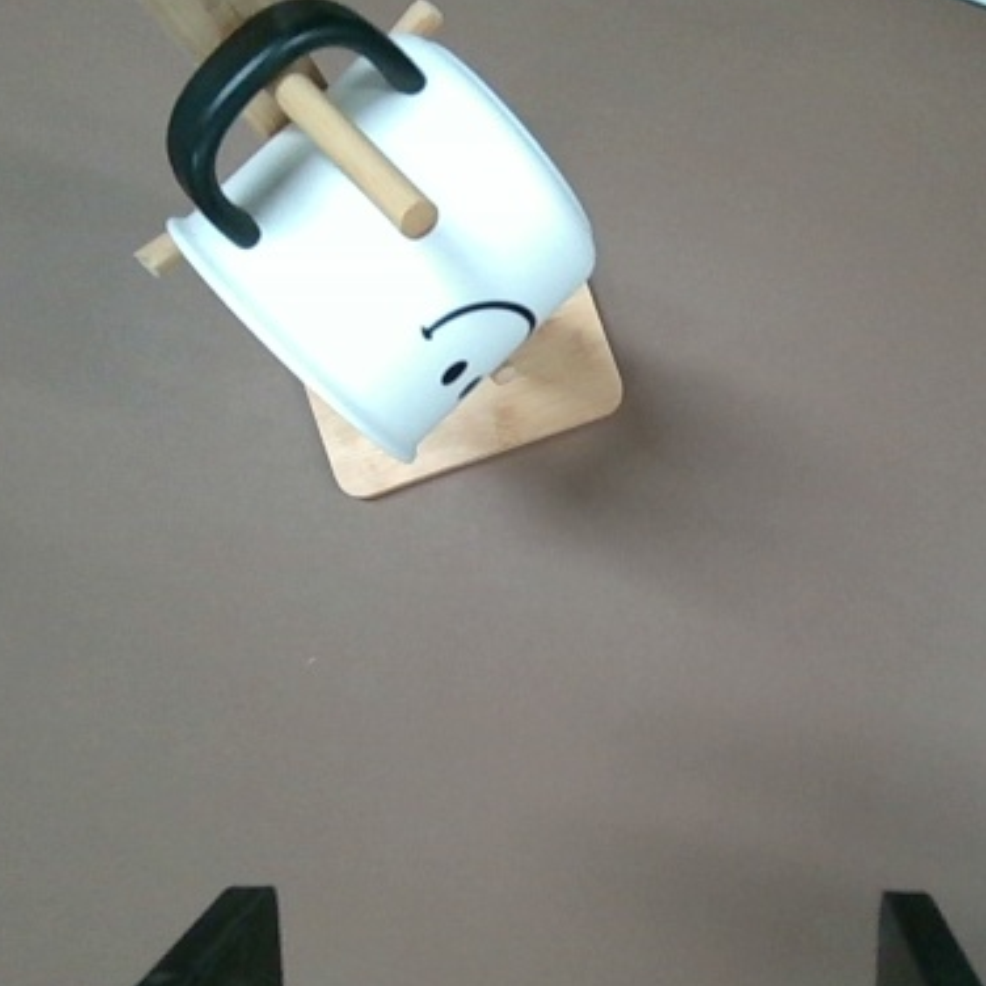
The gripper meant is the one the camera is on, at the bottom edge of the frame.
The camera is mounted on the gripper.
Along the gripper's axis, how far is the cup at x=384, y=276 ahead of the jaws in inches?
4.4 inches
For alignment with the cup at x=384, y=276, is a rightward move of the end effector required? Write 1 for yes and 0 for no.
0
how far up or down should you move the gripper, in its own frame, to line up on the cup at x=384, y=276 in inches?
5.0 inches up
